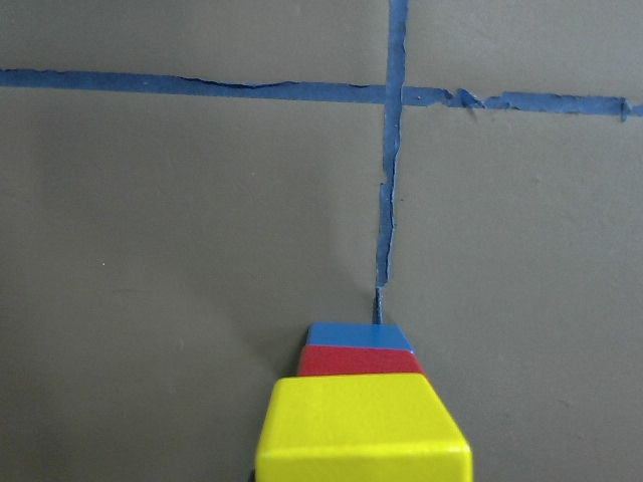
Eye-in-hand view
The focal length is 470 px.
Q: What depth would a depth sensor at the camera report for the yellow block at <364, 427>, in centimetres? Leave out the unit.
A: 13.0
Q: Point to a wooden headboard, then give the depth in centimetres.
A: no wooden headboard visible
